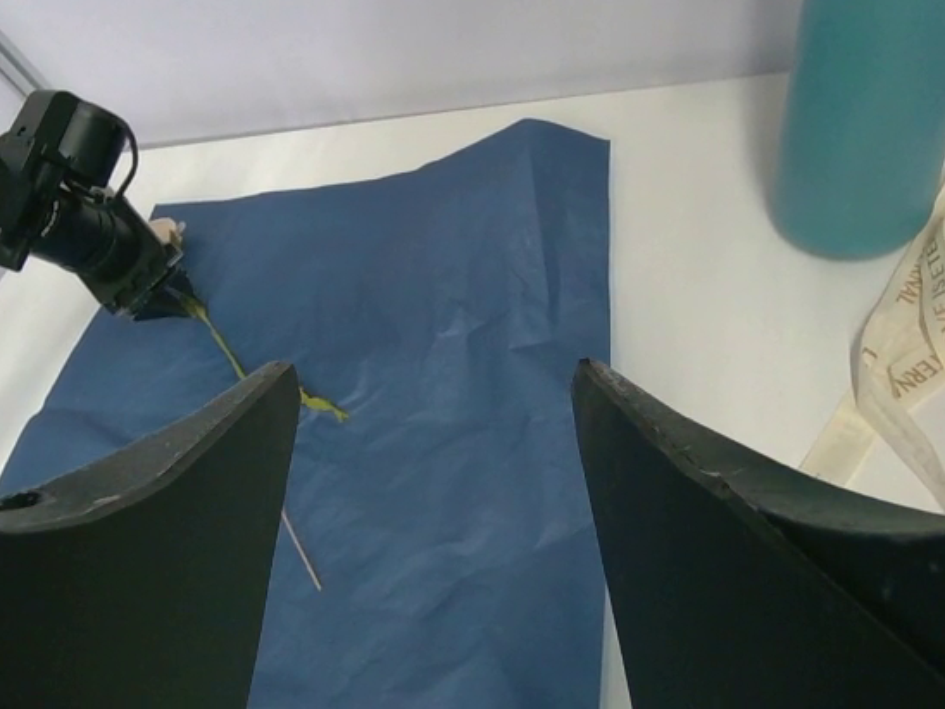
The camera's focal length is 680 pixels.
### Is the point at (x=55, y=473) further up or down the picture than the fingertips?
Down.

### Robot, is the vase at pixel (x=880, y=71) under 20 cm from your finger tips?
No.

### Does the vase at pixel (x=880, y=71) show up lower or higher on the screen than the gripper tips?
Higher.

